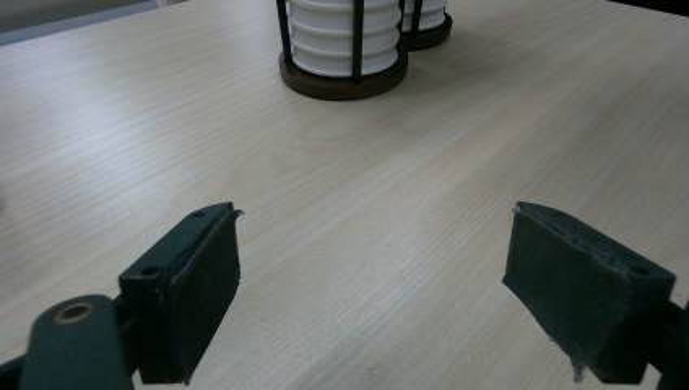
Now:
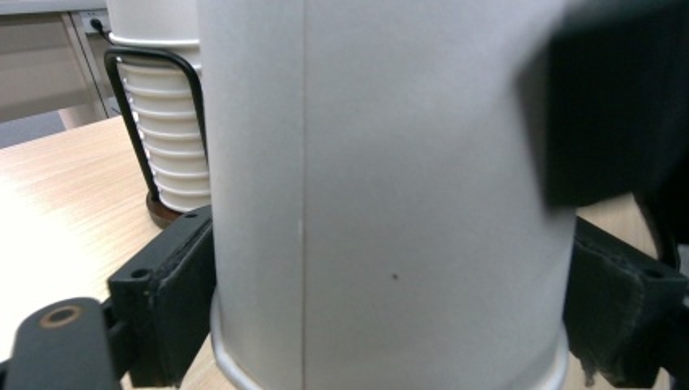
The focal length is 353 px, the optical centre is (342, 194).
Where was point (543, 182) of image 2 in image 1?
out of view
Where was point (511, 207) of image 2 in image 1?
out of view
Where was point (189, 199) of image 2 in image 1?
[328, 59]
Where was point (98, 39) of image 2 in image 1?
out of view
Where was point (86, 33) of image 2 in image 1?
out of view
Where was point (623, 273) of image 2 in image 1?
on the gripper
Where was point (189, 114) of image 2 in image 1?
out of view
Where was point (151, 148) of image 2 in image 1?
out of view
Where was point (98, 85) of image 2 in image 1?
out of view
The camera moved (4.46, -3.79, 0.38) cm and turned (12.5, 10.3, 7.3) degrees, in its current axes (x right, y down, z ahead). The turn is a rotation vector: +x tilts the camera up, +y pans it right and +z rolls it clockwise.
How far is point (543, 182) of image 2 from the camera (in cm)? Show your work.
Same point in image 1: out of view, so can't triangulate
Estimated depth ≈ 5.4 cm
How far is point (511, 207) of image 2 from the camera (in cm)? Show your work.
Same point in image 1: out of view, so can't triangulate
Estimated depth ≈ 5.2 cm
